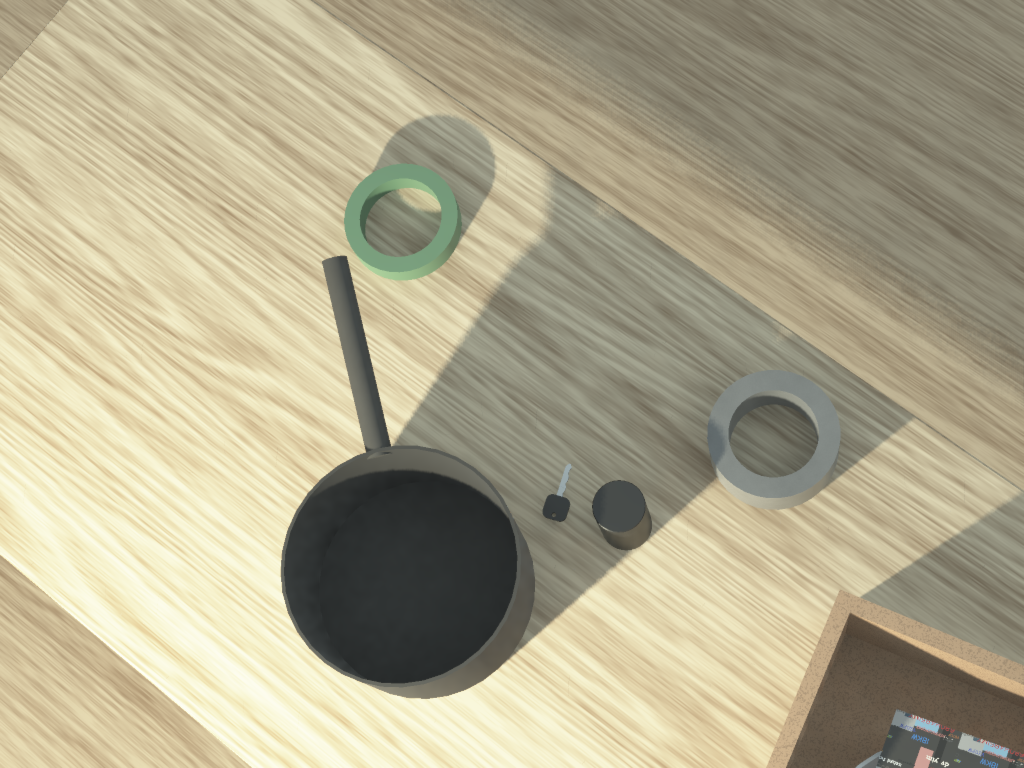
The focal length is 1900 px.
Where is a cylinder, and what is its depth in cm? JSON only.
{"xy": [622, 515], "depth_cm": 157.4}
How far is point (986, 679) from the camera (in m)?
1.509
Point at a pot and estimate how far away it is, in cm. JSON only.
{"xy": [403, 552], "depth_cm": 167.1}
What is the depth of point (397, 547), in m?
1.673
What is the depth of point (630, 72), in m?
2.652
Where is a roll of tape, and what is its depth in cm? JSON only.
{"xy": [388, 184], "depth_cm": 175.2}
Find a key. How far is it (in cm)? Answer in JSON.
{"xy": [558, 500], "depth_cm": 166.5}
